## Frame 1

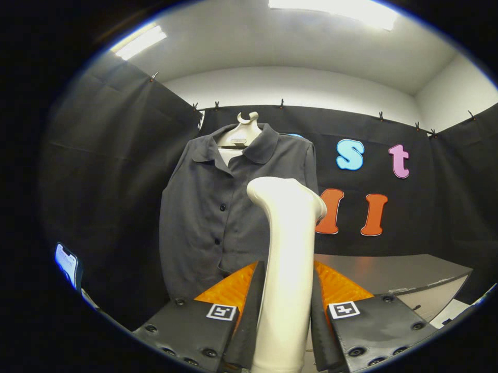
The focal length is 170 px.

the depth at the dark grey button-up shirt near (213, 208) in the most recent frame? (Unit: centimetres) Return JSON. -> {"result_cm": 44.0}
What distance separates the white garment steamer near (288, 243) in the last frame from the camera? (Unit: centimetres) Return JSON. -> {"result_cm": 11.0}
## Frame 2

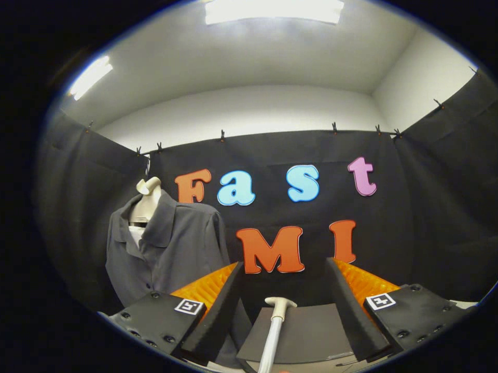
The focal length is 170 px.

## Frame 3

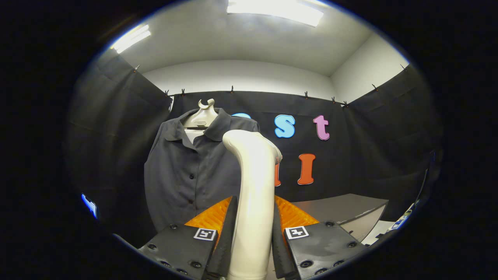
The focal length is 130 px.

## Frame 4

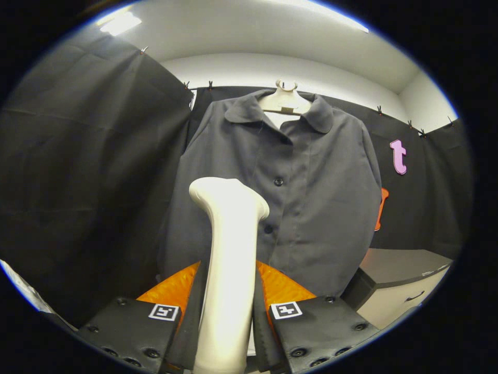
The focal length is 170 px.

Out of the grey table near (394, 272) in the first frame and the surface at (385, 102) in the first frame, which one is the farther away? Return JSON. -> {"result": "surface at (385, 102) in the first frame"}
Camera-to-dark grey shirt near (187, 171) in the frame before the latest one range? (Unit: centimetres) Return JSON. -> {"result_cm": 37.3}
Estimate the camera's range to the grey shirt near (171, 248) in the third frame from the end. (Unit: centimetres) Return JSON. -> {"result_cm": 33.7}
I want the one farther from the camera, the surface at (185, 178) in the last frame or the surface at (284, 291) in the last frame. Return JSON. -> {"result": "surface at (185, 178) in the last frame"}
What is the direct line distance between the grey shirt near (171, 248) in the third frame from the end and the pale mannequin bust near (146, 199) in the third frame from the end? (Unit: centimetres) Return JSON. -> {"result_cm": 18.5}
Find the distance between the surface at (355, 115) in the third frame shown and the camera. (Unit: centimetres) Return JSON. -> {"result_cm": 104.7}
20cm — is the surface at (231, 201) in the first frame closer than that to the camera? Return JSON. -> {"result": false}
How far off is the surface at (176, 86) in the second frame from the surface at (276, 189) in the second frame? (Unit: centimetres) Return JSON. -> {"result_cm": 233.9}
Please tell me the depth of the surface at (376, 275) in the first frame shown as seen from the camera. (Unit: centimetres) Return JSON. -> {"result_cm": 31.9}
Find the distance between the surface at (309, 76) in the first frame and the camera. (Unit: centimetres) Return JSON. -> {"result_cm": 169.0}
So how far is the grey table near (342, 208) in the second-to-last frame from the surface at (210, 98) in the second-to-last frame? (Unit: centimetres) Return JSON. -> {"result_cm": 150.8}
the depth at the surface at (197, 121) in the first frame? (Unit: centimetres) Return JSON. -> {"result_cm": 150.8}
